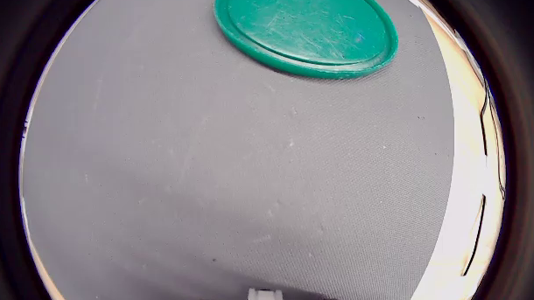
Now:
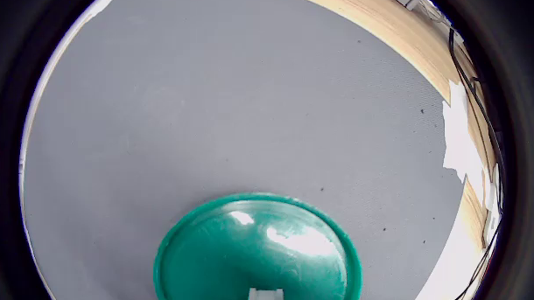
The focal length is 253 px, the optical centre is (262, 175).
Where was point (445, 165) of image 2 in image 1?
out of view
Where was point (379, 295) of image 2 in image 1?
[407, 32]
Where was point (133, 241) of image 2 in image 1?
[192, 3]
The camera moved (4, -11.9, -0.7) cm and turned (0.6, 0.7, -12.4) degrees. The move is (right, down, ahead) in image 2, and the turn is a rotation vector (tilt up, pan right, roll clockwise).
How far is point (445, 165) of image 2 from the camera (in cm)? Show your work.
Match in image 1: out of view, so can't triangulate
Depth ≈ 9.4 cm
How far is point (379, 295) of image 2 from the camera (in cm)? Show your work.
Match in image 1: (407, 32)
Lens distortion: too large to triangulate
Depth ≈ 9.0 cm
